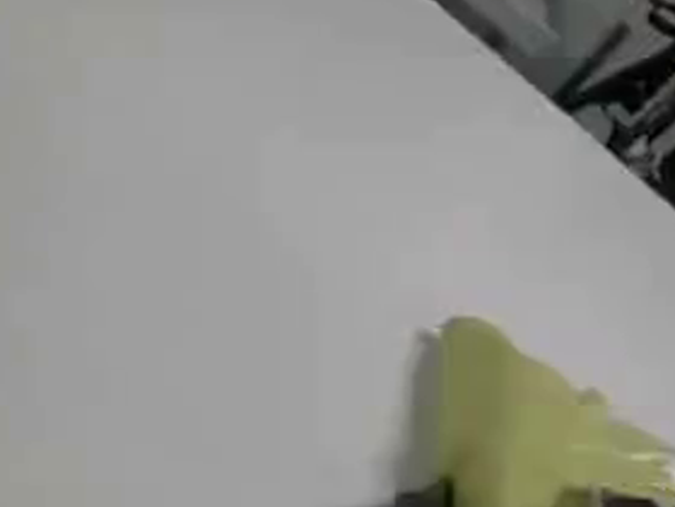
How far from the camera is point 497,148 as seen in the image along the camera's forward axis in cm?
44.3

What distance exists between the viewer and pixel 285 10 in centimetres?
38.8

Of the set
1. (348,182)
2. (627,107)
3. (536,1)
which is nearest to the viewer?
(348,182)

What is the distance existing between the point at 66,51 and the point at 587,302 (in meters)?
0.25

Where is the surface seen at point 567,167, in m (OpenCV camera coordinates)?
(0.147, -0.054, 0.495)

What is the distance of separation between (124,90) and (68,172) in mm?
50

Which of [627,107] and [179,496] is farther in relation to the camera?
[627,107]

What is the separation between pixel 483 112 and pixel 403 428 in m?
0.27

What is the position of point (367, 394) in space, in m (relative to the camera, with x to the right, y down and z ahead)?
(0.010, 0.043, 0.240)

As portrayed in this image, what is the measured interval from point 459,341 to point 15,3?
17.4cm

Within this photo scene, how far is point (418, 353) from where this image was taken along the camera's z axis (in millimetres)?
268

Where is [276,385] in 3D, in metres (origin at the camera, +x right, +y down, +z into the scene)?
(-0.016, 0.036, 0.220)

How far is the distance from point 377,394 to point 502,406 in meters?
0.04

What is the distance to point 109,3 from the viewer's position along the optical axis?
0.30 meters

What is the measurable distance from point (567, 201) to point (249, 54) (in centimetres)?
21.2

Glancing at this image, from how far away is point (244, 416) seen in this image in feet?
0.68

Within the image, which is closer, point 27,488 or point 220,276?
point 27,488

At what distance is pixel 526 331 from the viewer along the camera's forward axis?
1.058ft

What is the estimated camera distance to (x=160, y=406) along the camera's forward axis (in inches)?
7.62

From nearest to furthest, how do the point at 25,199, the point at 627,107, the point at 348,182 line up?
the point at 25,199
the point at 348,182
the point at 627,107

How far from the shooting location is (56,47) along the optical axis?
0.27 meters

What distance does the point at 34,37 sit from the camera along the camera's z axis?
262mm

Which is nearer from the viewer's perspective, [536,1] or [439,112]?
[439,112]
